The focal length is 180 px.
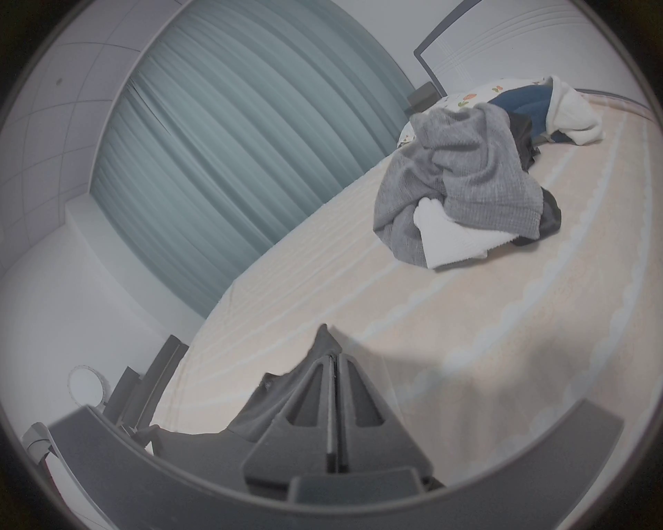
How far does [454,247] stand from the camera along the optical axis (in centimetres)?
15.2

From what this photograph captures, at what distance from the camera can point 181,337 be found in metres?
1.729

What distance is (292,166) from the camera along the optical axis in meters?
1.218

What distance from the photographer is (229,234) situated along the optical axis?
4.847ft

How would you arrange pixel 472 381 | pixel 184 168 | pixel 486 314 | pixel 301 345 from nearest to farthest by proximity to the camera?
pixel 472 381
pixel 486 314
pixel 301 345
pixel 184 168

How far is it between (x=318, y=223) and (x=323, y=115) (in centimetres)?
93.0

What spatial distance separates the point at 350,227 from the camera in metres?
0.452

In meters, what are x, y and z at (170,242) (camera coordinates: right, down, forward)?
(-1.695, -0.241, 1.479)

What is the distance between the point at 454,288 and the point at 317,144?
1.355 m

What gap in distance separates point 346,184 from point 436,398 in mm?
1405

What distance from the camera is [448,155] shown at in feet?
0.503

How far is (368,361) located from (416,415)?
0.229ft

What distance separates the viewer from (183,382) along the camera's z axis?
1.565 ft

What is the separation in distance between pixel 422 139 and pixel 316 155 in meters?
1.207

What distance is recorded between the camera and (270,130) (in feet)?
3.504

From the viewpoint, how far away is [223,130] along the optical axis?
1.023 metres

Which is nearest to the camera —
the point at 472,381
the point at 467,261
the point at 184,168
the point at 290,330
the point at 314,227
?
the point at 472,381

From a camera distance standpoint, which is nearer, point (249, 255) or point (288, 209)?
point (288, 209)

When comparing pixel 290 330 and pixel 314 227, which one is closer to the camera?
pixel 290 330

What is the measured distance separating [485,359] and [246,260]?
1791mm

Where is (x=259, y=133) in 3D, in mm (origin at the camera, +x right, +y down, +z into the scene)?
(-522, -960, 1071)

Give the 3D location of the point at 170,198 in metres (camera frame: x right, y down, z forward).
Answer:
(-1.484, -0.617, 1.247)

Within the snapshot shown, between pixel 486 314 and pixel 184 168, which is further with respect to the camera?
pixel 184 168
